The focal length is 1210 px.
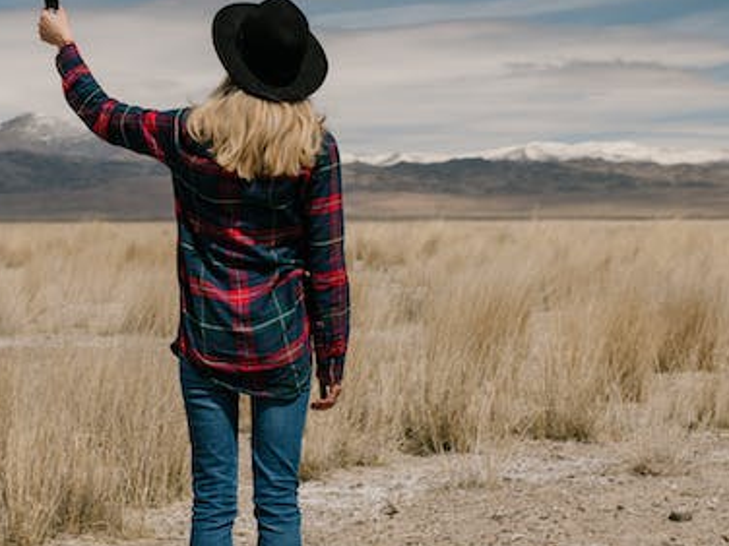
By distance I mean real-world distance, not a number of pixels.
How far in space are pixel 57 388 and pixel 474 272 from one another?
24.6 ft

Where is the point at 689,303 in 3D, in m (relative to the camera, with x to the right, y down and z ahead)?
(2.92, 0.26, 11.59)

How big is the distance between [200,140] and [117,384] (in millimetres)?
3717

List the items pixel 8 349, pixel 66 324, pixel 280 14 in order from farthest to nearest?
pixel 66 324 > pixel 8 349 > pixel 280 14

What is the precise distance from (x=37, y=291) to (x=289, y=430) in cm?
1281

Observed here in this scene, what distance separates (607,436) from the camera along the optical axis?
8.30m

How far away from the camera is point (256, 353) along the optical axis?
383cm

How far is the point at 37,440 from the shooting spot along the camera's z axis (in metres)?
6.10

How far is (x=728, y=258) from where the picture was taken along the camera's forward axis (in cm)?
1710

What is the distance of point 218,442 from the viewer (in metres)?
3.97

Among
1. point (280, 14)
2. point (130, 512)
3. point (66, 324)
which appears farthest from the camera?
point (66, 324)

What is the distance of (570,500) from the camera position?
6649 millimetres

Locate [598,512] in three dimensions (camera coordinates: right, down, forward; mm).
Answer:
(1158, 1205, 6426)

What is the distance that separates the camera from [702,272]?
15.2 m

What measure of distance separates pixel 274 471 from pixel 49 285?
13314mm

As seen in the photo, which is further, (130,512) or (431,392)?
(431,392)

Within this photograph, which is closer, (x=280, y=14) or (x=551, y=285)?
(x=280, y=14)

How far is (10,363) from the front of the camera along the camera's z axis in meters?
8.14

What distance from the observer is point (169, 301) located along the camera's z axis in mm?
13469

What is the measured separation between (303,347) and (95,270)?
49.3ft

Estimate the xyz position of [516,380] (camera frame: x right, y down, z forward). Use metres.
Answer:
(1.07, 0.77, 8.99)

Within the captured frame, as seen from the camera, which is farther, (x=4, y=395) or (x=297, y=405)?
(x=4, y=395)

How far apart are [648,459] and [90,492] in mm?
3214
